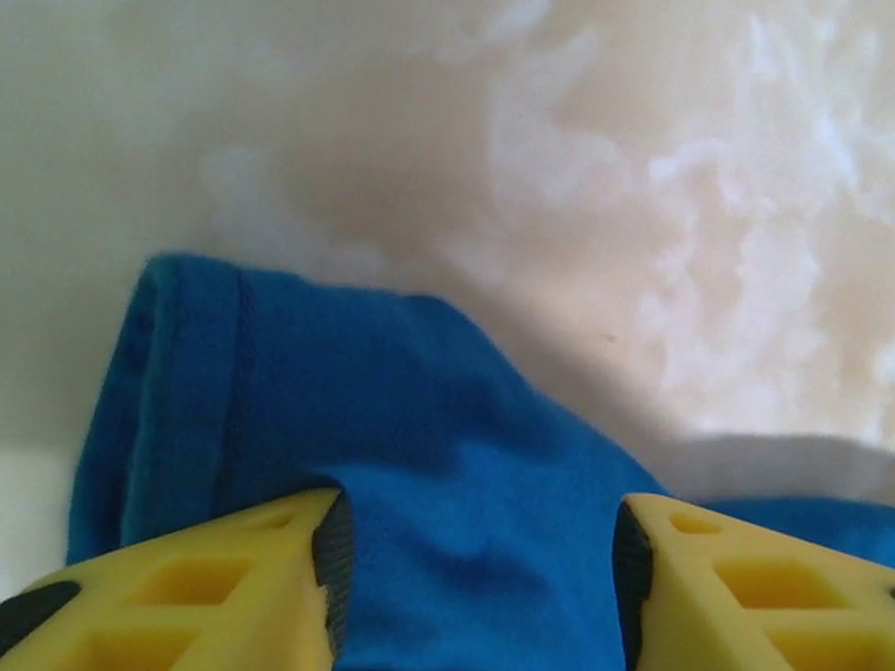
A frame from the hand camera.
| lateral move to align with the blue t-shirt located at [379, 401] | left by 0.016 metres |
| the blue t-shirt located at [379, 401] vertical misalignment, end effector frame | up by 0.014 metres |
| gripper advance to level with the blue t-shirt located at [379, 401] | 0.010 metres |
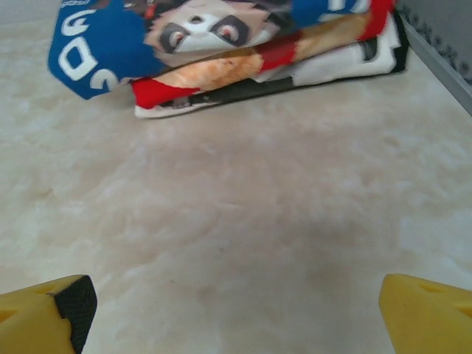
| lateral move to align with the red shirt located at [158, 92] | left by 0.061 metres |
| the red shirt located at [158, 92] vertical misalignment, end effector frame | up by 0.035 metres |
| gripper advance to level with the red shirt located at [158, 92] | 0.169 metres |
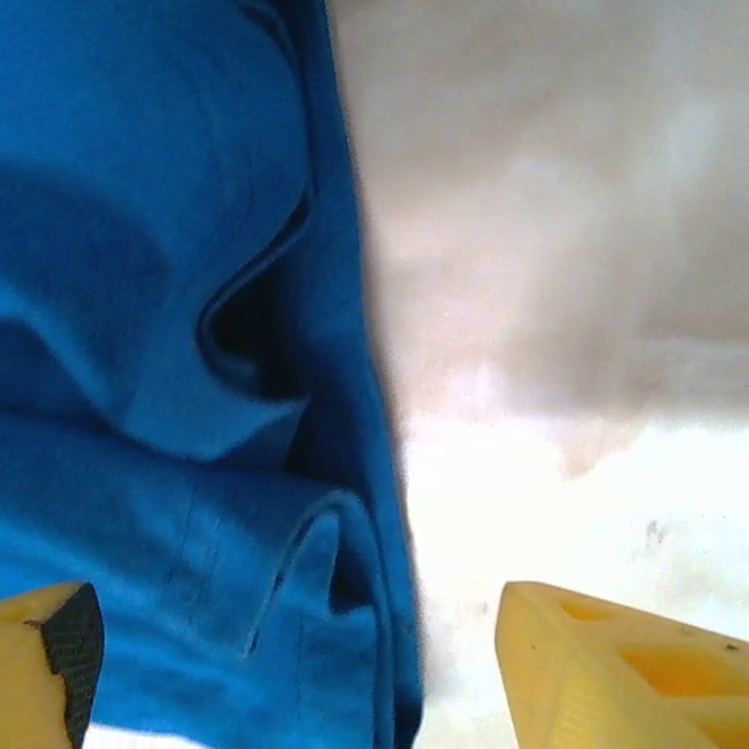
| lateral move to align with the blue cloth located at [30, 312] | left by 0.055 metres |
| the blue cloth located at [30, 312] vertical misalignment, end effector frame | up by 0.030 metres |
| gripper advance to level with the blue cloth located at [30, 312] | 0.050 metres |
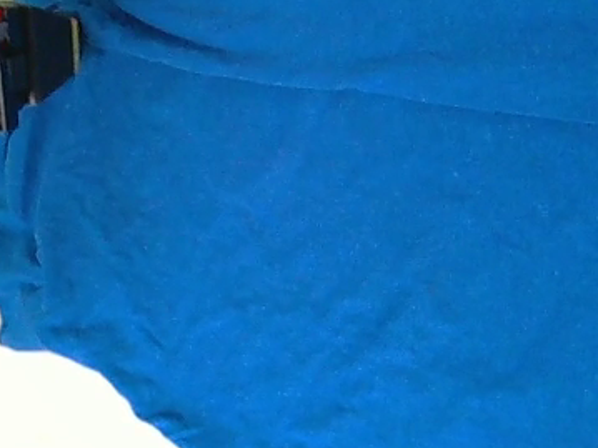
| lateral move to align with the blue cloth located at [415, 137] | right by 0.057 metres |
| gripper advance to level with the blue cloth located at [415, 137] | 0.188 metres |
